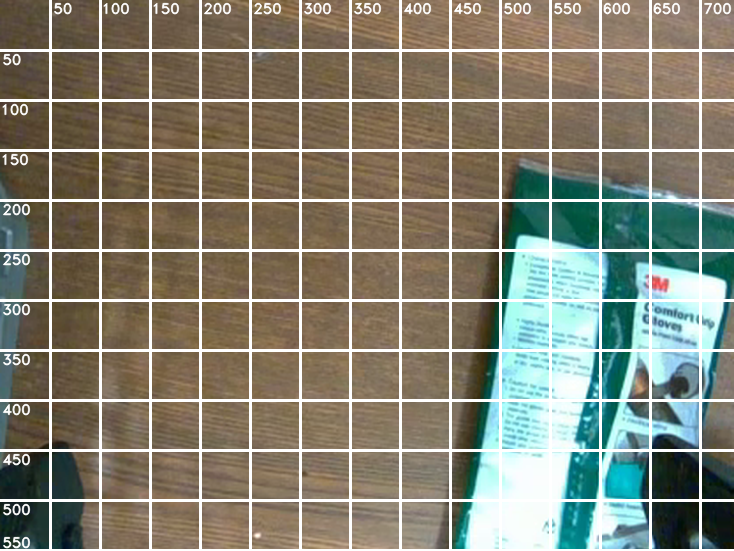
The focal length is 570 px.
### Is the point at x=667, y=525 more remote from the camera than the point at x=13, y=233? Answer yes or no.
no

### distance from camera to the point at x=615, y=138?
339 millimeters

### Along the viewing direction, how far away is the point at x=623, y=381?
317 millimeters

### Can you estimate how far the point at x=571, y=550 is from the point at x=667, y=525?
263 millimeters

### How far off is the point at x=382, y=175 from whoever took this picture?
325 millimeters

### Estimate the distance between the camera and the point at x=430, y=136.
328 millimeters

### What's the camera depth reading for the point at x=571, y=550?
317 millimeters

